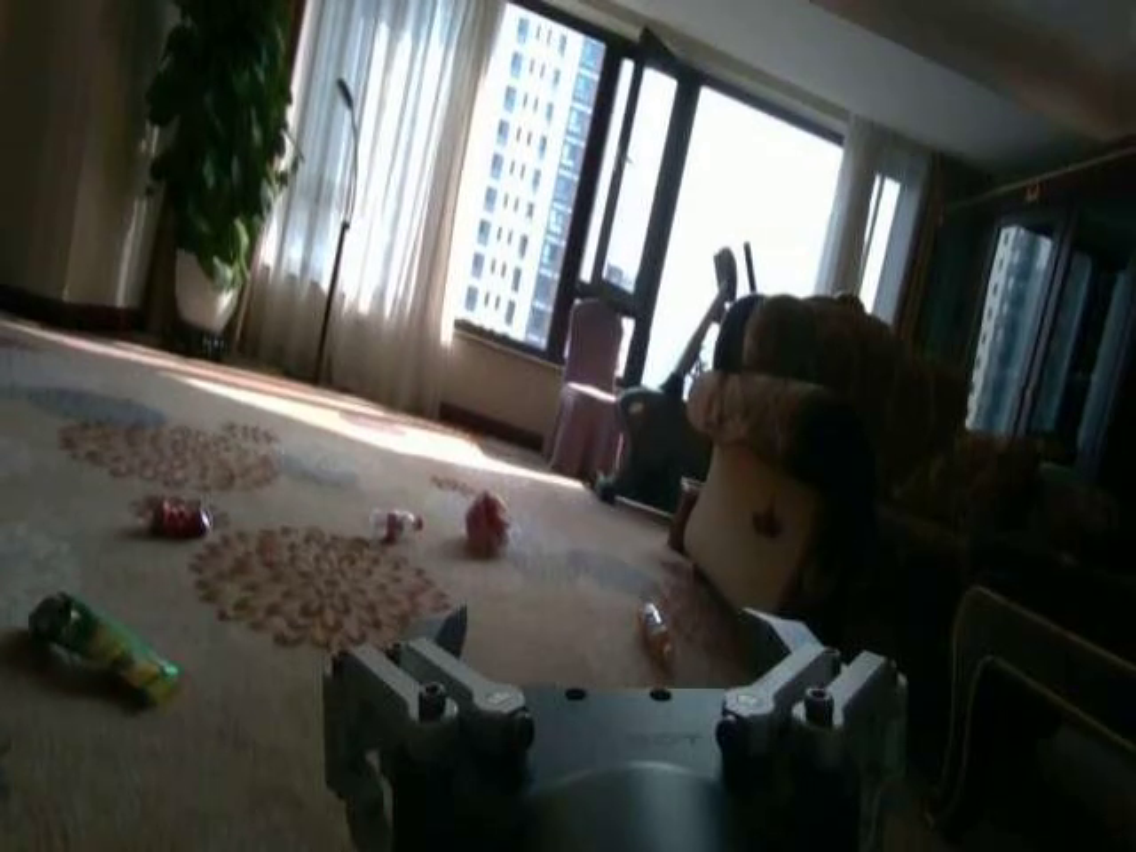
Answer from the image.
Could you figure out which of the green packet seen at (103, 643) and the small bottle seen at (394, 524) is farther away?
The small bottle.
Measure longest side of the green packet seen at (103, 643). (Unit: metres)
About 0.25 m.
